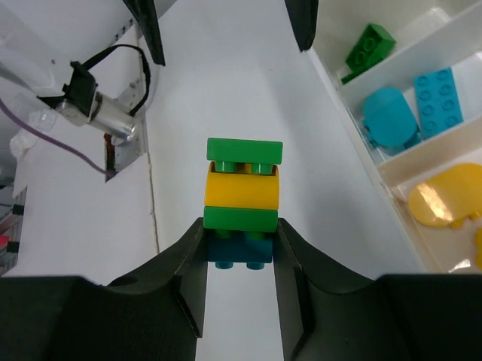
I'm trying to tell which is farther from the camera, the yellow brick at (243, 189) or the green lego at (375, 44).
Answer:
The green lego
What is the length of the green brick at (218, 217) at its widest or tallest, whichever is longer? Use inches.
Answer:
1.2 inches
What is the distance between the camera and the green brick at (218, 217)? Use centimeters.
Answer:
12.6 centimeters
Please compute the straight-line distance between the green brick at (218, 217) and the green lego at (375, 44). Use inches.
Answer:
11.4 inches
